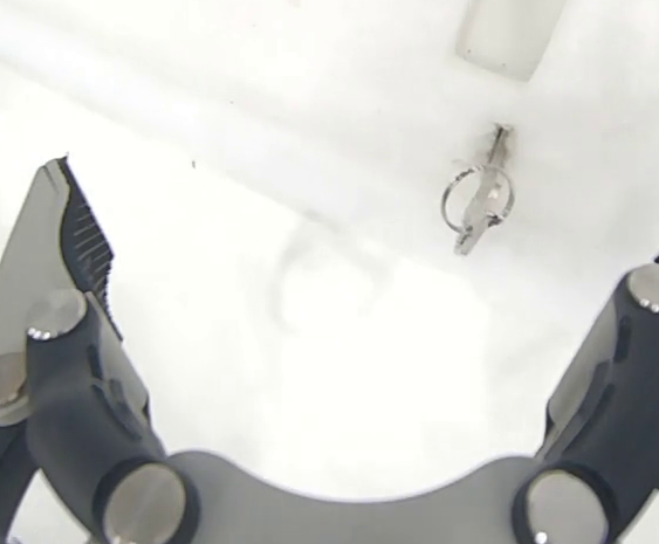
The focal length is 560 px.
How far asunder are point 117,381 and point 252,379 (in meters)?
0.188

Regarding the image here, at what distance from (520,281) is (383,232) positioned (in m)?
0.044

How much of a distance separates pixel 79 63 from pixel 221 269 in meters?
0.105

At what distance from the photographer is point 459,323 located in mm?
218

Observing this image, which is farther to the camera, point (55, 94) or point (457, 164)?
point (55, 94)

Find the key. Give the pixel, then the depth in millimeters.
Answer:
(476, 201), 159 millimeters

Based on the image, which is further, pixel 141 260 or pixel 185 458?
pixel 141 260

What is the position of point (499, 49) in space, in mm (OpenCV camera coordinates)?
(43, -56, 135)

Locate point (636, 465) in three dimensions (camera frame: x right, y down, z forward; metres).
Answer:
(0.035, 0.023, 0.068)

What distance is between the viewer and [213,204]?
0.770 feet

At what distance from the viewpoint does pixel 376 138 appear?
0.159m

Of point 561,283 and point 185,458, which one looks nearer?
point 185,458

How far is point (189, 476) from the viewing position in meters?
0.070

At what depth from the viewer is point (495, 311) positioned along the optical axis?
0.686 ft

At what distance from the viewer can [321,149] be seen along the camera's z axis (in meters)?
0.166

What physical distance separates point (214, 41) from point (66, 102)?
11.1 cm

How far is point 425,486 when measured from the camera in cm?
26.4

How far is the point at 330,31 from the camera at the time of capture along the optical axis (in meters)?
0.148
